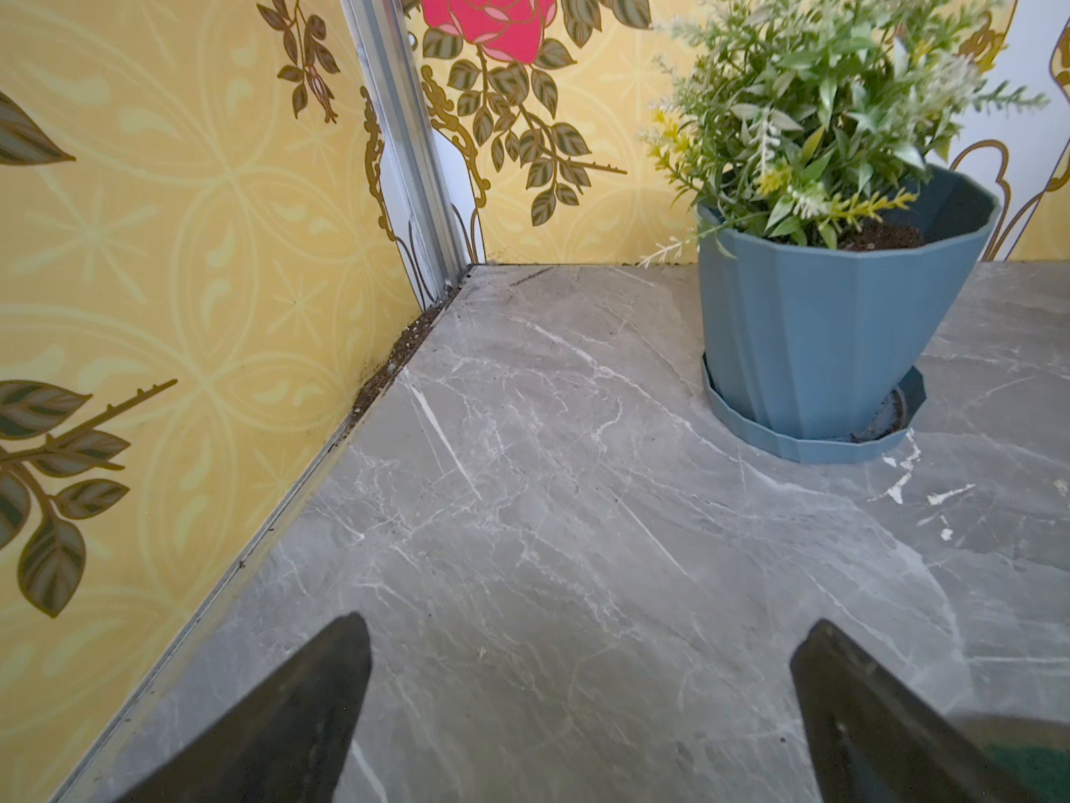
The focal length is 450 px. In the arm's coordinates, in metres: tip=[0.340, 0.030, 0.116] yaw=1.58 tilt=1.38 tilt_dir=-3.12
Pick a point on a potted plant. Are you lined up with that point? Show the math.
Potted plant: at (824, 333)
Where the gripper would land if lowered vertically: (603, 795)
Error right in the image: about 0.117 m
Error up in the image: about 0.136 m
Image right, in the arm's axes = (cos(yaw), sin(yaw)) = (cos(1.58), sin(1.58)) = (-0.009, 1.000)
Image up, in the arm's axes = (-sin(yaw), cos(yaw)) = (-1.000, -0.009)
Move = error right * image right + error up * image up = 0.117 * (-0.009, 1.000) + 0.136 * (-1.000, -0.009) = (-0.137, 0.116) m
New position = tip + move = (0.340, 0.030) + (-0.137, 0.116) = (0.203, 0.146) m
Distance to move = sqrt((-0.137)^2 + 0.116^2) = 0.180 m
Lined up (within 0.02 m)? 0.180 >= 0.02, so no
